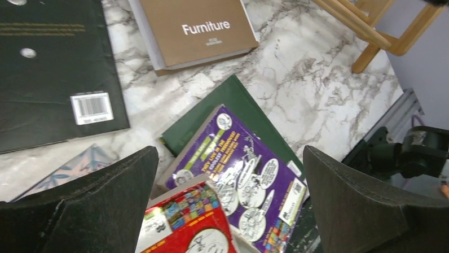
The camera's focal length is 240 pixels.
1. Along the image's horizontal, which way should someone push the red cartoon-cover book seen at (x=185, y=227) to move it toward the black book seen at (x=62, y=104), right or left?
left
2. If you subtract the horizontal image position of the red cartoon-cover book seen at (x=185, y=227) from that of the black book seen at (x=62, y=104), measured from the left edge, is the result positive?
no
